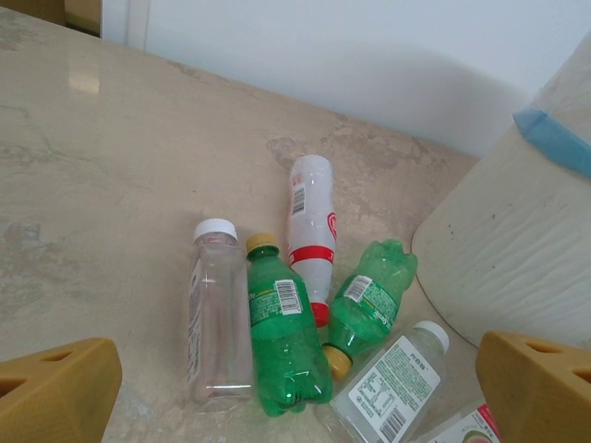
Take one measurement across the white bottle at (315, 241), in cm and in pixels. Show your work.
Actual size ≈ 5.2 cm
Opposite edges: (287, 241), (335, 241)
Apparent size = 335 - 287 = 48 px
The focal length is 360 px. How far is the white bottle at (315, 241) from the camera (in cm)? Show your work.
Depth = focal length * actual size / apparent size = 360 * 5.2 / 48 = 39.0 cm
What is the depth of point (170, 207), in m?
0.388
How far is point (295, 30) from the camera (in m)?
0.564
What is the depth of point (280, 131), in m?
0.554
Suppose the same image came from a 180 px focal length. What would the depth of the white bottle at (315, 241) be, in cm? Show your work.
Depth = focal length * actual size / apparent size = 180 * 5.2 / 48 = 19.5 cm
